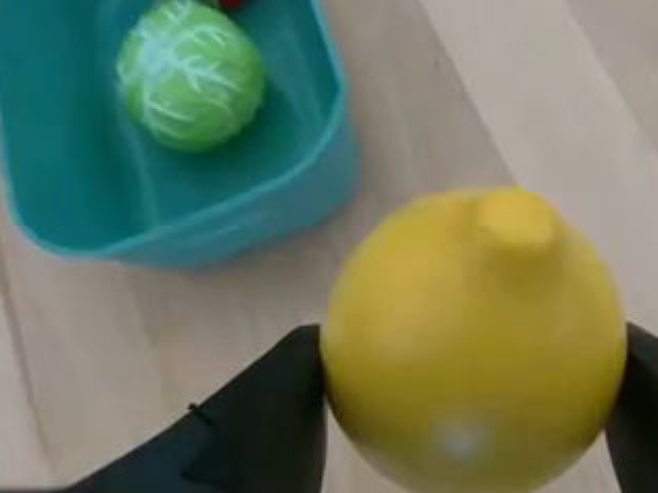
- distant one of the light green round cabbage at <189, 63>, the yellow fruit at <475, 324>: The light green round cabbage
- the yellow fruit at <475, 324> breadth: 4.1 cm
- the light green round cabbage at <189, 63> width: 4.8 cm
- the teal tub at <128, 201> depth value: 24.7 cm
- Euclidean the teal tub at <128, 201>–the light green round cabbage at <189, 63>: 6.0 cm
